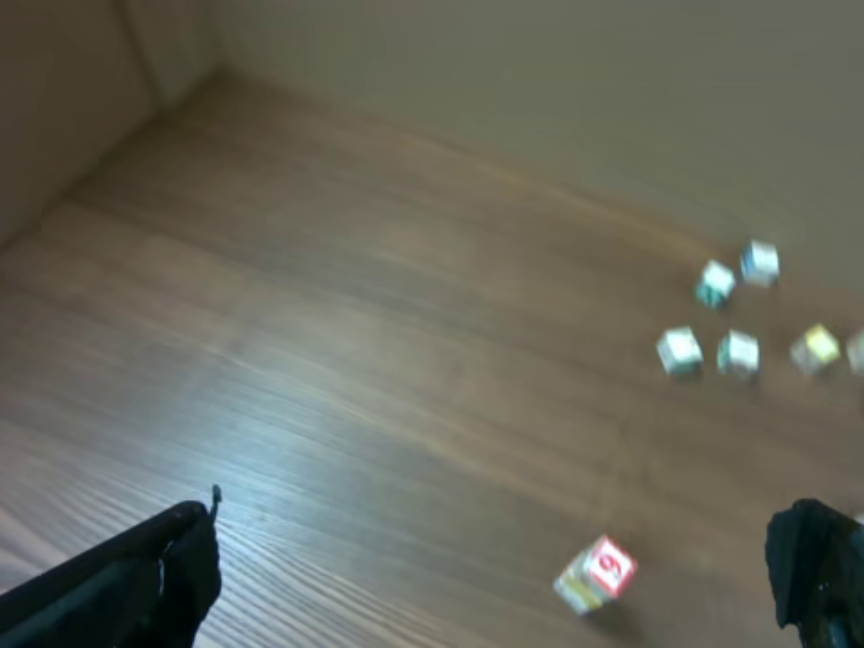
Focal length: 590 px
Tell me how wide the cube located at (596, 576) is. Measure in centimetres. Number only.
3.8

